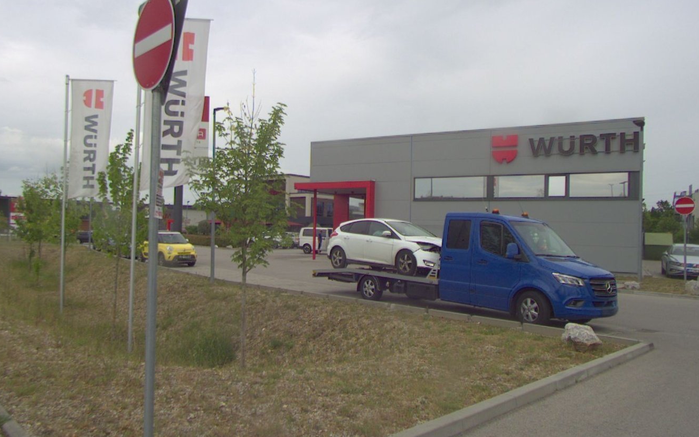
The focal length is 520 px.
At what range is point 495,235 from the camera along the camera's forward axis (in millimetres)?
11534

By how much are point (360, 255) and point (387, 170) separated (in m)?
14.7

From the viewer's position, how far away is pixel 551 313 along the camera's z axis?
1044 centimetres

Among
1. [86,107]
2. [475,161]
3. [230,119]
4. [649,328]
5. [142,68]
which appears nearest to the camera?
[142,68]

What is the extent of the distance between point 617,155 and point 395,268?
14.6 m

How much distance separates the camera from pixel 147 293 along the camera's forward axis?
18.5 metres

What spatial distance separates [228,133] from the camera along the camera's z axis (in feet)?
31.5

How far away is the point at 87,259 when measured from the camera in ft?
98.2

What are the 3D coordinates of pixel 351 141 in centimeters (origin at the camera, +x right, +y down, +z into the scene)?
(10, -420, 2974)

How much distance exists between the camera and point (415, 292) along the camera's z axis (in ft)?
42.1

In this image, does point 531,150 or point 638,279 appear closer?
point 638,279

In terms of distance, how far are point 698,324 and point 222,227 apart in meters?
9.94

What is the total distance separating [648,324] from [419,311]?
4602mm

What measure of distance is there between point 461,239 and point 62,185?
15104 mm

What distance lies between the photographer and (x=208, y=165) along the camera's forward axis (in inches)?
356

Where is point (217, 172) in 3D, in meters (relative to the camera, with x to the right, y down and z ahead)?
(-2.34, -0.78, 9.08)

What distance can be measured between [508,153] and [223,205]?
19667 millimetres

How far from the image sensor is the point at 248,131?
33.0 ft

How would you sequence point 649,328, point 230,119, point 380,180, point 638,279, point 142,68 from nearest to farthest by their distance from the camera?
point 142,68, point 230,119, point 649,328, point 638,279, point 380,180

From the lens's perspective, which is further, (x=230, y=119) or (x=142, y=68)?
(x=230, y=119)

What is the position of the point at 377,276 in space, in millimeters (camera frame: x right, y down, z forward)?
(715, 1451, 13913)

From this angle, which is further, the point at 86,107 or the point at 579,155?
the point at 579,155

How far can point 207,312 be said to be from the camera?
48.6 ft
